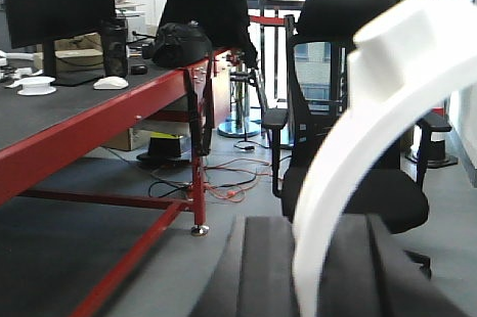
Give the depth of the black bag located at (181, 45) relative to the camera. Use metres. Answer in JSON. -> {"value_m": 1.93}
check: width of the black bag located at (181, 45) < 0.28 m? Answer in JSON. -> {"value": true}
How far are the white curved strip located at (430, 47) and the black bag located at (181, 45) from each other? Use metres. Answer in JSON. -> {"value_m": 1.93}
Next: the white mouse or the white curved strip, which is closer to the camera? Answer in JSON. -> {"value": "white curved strip"}
